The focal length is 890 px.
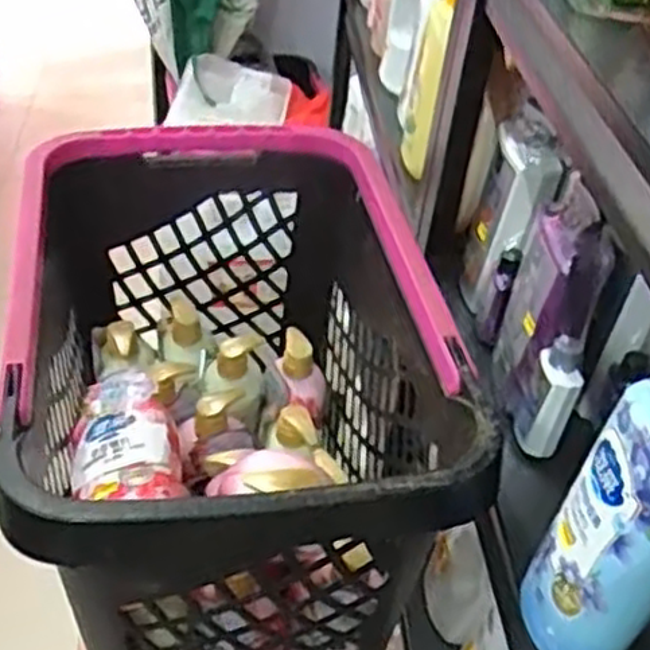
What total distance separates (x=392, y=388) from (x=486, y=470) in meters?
0.260

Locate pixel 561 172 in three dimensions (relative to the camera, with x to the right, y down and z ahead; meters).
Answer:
(0.213, -0.136, 0.825)

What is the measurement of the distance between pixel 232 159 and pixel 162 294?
0.629 feet

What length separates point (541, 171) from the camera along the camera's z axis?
0.818m

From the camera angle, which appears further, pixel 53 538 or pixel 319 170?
pixel 319 170

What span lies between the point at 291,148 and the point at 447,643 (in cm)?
59.3

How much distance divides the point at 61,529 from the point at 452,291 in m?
0.564

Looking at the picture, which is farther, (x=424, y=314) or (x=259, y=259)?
(x=259, y=259)

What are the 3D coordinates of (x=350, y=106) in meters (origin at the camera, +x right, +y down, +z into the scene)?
(0.048, -0.420, 1.766)

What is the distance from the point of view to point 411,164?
3.796ft

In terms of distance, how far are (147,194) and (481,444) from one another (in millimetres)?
549

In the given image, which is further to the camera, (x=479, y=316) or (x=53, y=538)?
(x=479, y=316)

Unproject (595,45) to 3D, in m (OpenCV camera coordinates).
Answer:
(0.197, -0.204, 0.675)

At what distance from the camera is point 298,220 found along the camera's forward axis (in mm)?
1092

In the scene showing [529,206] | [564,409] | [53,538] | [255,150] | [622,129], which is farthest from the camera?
[255,150]

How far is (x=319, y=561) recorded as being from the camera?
0.684 m

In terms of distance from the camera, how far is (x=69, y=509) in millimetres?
577

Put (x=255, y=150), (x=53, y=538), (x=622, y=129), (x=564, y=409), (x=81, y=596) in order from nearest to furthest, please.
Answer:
(x=622, y=129)
(x=53, y=538)
(x=81, y=596)
(x=564, y=409)
(x=255, y=150)

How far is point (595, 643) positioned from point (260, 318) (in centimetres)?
66.3

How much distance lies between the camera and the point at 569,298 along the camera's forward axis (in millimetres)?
719

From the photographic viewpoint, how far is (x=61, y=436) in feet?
2.585

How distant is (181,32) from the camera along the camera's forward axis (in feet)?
6.853

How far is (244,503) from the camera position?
0.591 meters
